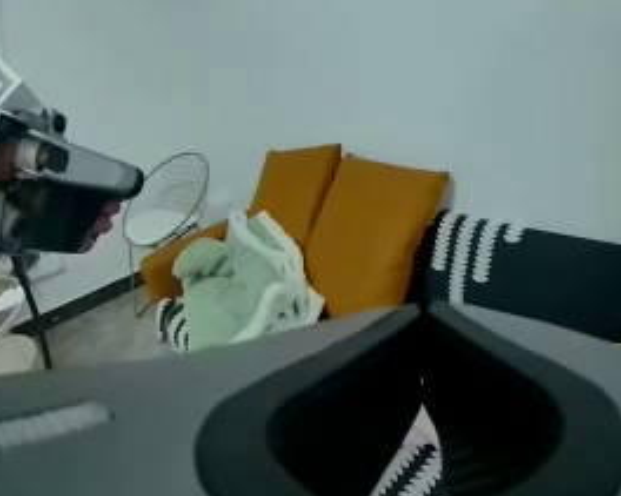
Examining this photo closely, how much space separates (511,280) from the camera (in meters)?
1.003

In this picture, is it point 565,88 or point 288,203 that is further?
point 288,203

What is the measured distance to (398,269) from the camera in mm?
1156

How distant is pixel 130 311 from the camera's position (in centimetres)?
236.5

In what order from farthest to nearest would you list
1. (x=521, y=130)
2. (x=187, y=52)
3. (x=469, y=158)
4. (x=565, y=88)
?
1. (x=187, y=52)
2. (x=469, y=158)
3. (x=521, y=130)
4. (x=565, y=88)

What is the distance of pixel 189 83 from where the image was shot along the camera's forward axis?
2.286 meters

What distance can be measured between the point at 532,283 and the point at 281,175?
1.143 m

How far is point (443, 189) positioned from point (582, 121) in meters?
0.505

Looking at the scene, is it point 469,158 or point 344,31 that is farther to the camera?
point 344,31

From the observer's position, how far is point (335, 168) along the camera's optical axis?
4.746ft

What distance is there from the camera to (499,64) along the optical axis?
80.3 cm

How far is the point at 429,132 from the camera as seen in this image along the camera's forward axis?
42.88 inches

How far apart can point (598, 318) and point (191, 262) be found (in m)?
1.439

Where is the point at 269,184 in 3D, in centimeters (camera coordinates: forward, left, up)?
(168.7, 19.5, 28.6)

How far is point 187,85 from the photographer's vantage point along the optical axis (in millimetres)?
2319

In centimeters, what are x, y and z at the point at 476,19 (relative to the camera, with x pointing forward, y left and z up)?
(78.9, -44.7, 64.3)

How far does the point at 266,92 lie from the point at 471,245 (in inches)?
47.58

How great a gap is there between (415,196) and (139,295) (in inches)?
78.41

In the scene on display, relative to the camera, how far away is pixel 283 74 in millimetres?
1523

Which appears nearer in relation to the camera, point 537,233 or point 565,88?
point 565,88

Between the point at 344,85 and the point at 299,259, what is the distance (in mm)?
682

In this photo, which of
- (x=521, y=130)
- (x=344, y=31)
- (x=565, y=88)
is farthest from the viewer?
(x=344, y=31)

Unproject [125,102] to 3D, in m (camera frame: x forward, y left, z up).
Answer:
(2.162, 1.219, 0.835)
